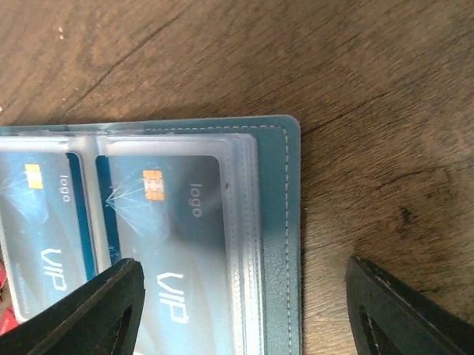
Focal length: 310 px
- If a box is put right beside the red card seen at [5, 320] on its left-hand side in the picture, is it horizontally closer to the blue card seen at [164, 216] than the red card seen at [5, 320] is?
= no
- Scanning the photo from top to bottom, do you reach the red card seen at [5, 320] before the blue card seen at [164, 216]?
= no
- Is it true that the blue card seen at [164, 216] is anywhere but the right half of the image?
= yes
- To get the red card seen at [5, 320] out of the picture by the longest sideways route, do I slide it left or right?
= right
